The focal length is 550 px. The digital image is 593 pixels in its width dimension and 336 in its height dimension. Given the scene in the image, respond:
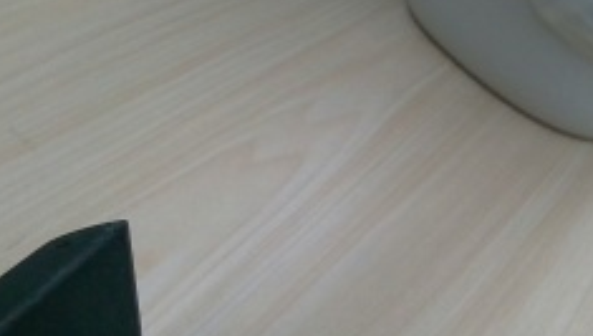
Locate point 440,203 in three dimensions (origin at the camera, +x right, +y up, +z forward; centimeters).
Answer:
(6.3, -1.5, 23.2)

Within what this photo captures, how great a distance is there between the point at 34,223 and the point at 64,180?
0.02 metres

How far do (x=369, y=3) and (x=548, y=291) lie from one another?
208 mm

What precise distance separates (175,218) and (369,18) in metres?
0.18

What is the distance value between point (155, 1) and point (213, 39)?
49 mm

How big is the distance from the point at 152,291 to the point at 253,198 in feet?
0.18

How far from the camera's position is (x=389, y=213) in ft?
0.75

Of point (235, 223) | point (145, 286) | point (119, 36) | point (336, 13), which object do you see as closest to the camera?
point (145, 286)

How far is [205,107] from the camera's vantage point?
267 millimetres

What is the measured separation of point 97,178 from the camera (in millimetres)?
234

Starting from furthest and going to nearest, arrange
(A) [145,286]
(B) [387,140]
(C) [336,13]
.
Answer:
(C) [336,13], (B) [387,140], (A) [145,286]

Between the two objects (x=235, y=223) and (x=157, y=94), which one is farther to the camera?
(x=157, y=94)

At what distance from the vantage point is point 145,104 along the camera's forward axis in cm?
26.6

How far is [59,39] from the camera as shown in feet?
0.97

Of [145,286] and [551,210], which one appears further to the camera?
[551,210]

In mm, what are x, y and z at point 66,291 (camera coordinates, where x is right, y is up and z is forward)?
(-29, -16, 72)

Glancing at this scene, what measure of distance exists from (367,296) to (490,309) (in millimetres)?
47

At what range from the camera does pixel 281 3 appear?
1.091ft

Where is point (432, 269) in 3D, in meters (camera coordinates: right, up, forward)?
(0.054, -0.040, 0.209)

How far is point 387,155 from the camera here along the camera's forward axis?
0.25 meters

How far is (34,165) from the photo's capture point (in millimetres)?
237

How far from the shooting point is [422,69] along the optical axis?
297mm
